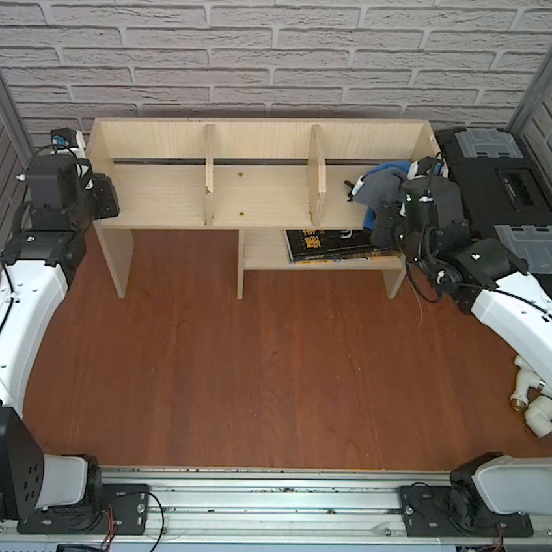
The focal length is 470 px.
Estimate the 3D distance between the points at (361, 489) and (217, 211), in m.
0.525
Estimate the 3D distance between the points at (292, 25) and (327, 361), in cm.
67.5
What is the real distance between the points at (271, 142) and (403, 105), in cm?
44.4
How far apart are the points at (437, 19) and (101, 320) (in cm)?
91.5
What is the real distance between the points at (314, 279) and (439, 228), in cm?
48.2
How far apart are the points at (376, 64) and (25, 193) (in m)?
0.776
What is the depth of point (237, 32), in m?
0.968
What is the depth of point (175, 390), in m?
0.878
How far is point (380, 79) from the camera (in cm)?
105.9
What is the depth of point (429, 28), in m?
0.964
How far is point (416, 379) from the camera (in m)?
0.898
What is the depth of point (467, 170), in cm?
101.9
